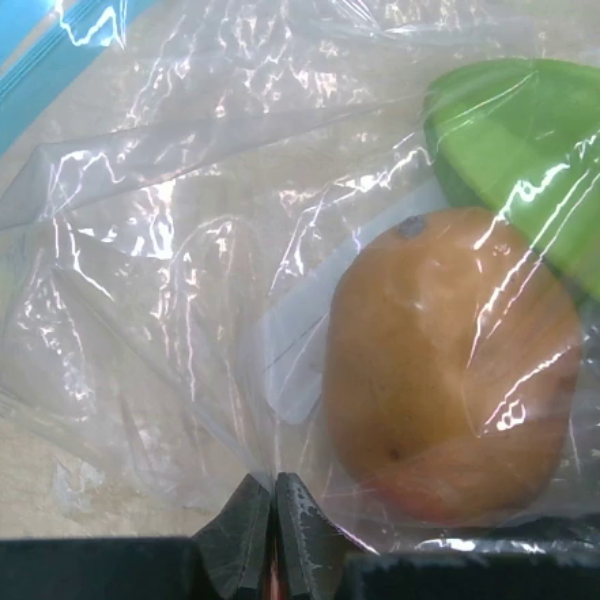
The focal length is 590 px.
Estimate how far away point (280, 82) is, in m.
0.20
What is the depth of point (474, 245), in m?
0.14
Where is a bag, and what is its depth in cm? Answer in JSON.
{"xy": [399, 248], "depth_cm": 14.5}
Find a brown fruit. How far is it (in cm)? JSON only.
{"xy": [455, 327], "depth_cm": 13.6}
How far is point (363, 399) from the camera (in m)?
0.15
